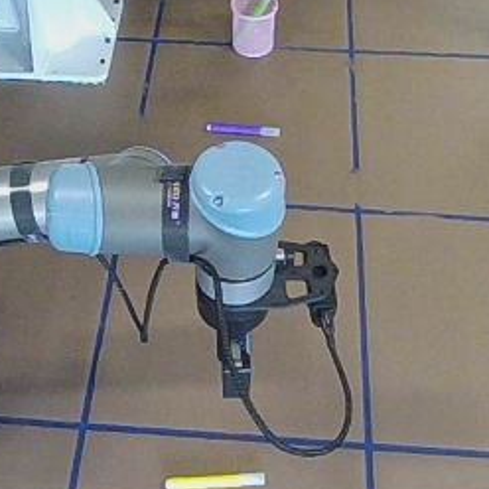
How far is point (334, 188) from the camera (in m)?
1.27
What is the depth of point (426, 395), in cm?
105.1
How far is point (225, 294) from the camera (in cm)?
65.7
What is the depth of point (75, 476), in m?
0.98
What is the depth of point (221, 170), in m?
0.57
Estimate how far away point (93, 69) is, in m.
1.41
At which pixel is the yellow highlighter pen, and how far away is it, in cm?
(194, 480), 97.1 cm
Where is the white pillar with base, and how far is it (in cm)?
(46, 22), 138.3 cm
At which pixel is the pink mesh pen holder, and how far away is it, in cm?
(253, 18), 138.2 cm
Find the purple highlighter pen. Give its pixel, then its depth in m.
(263, 131), 1.339 m
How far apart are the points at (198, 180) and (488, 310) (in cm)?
72.6
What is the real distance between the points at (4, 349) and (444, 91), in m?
0.93
